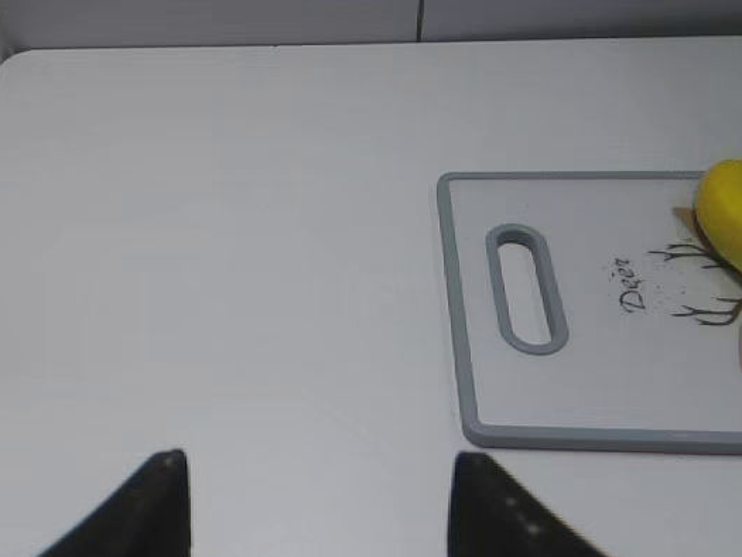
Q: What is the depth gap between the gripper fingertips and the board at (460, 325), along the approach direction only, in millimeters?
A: 304
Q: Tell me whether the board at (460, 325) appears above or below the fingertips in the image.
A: above
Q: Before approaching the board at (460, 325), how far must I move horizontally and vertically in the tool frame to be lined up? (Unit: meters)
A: right: 0.092, down: 0.084
